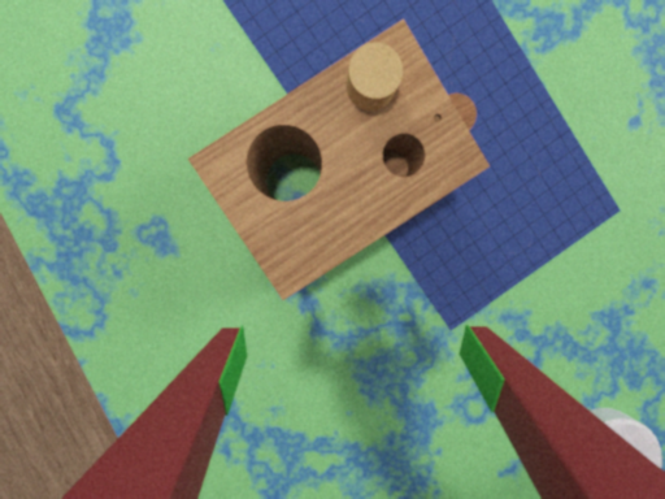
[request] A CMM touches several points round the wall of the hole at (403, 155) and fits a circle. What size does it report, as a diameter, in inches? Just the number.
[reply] 1
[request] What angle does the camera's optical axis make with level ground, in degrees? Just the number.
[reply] 86
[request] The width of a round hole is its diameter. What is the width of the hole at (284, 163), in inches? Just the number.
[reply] 2
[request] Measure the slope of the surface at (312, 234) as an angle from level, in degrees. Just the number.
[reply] 0
